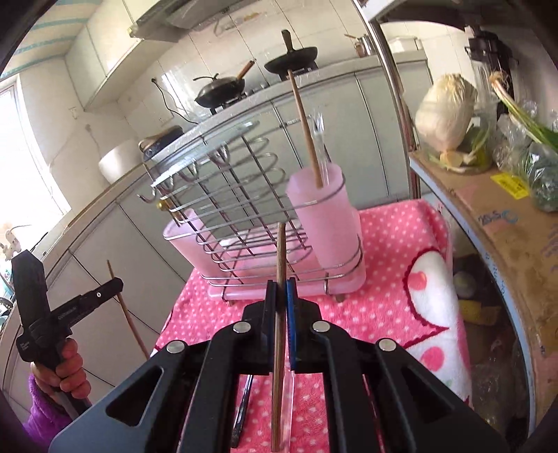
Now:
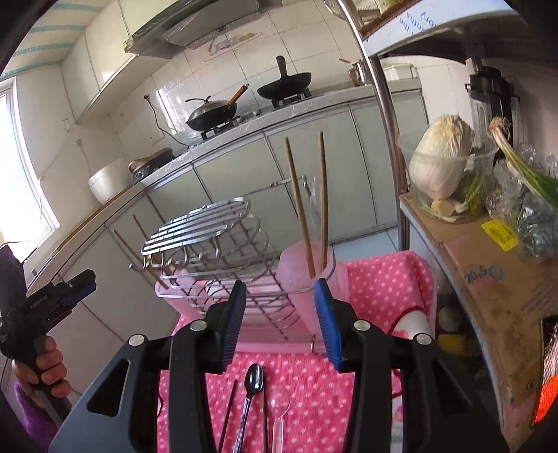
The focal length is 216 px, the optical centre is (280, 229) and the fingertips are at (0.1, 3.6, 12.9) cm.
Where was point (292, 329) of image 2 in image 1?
[303, 265]
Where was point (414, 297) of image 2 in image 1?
[429, 239]
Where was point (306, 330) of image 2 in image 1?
[318, 265]
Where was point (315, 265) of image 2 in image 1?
[322, 176]
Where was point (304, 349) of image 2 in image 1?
[317, 291]
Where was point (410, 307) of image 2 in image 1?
[426, 248]
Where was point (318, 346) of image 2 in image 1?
[333, 287]
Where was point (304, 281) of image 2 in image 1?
[312, 190]
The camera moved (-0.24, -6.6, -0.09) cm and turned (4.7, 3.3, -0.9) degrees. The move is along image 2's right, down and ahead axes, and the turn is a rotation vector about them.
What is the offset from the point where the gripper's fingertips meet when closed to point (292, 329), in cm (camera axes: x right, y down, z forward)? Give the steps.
Same point in image 1: (303, 265)
Lens distortion: too large to triangulate
Depth ≈ 27.8 cm
Right of the camera ≈ 1.8 cm
Down from the camera ≈ 14.0 cm
Offset = (right, down, depth) − fingertips = (1.8, 14.0, 27.8) − (0.1, 3.6, 12.9) = (1.7, 10.4, 14.9) cm
Is that point where the fingertips would close? no
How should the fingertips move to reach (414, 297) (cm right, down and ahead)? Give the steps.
Same point in image 1: (429, 239)
Lens distortion: too large to triangulate
Depth ≈ 27.3 cm
Right of the camera ≈ 20.6 cm
Down from the camera ≈ 10.5 cm
Offset = (right, down, depth) − fingertips = (20.6, 10.5, 27.3) − (0.1, 3.6, 12.9) = (20.5, 6.9, 14.4) cm
Is that point where the fingertips would close? no
